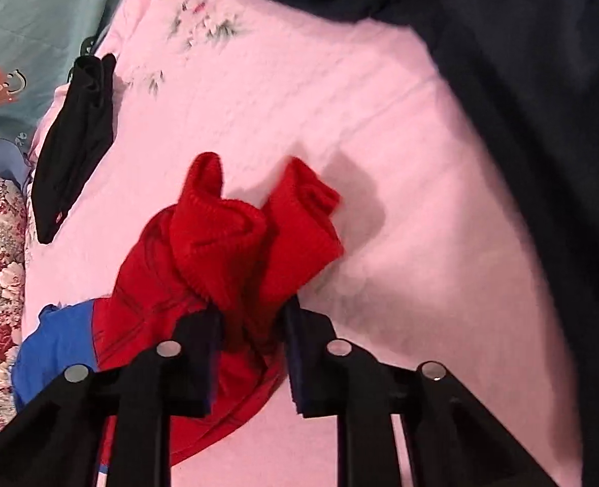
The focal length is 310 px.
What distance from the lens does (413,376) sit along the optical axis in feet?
0.254

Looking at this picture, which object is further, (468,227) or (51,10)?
(51,10)

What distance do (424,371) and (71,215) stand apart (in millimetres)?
445

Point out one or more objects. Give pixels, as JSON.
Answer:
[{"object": "dark navy garment", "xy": [513, 32]}]

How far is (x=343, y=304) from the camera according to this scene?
12.7 cm

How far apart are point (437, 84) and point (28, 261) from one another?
72.2cm

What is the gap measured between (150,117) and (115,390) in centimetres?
27.8

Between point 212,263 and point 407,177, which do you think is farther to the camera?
point 407,177

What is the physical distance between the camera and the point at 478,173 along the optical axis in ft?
0.344

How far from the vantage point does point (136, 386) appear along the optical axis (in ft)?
0.201

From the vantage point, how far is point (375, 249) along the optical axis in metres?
0.124

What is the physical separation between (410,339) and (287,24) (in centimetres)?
21.2

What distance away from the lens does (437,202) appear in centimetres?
11.3

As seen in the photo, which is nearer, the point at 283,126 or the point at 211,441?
the point at 211,441

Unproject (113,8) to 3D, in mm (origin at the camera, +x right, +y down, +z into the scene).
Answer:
(-314, -410, 357)

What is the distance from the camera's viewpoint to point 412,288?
0.368 feet

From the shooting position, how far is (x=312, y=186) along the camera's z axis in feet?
0.393

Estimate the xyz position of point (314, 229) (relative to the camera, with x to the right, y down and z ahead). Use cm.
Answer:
(0.5, -0.5, 10.8)
